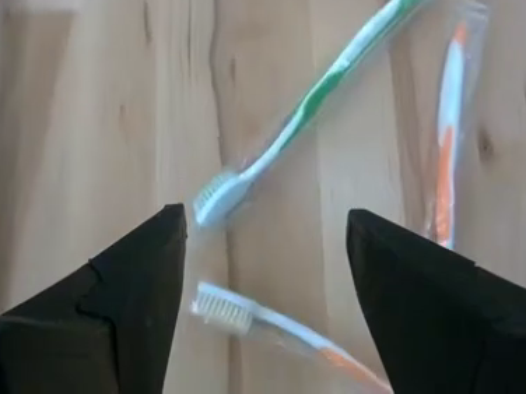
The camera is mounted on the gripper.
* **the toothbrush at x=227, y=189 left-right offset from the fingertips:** 1.0cm to the left.
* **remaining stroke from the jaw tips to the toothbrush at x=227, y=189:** 11.9cm.
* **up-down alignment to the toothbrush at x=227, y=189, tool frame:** 4.6cm down.
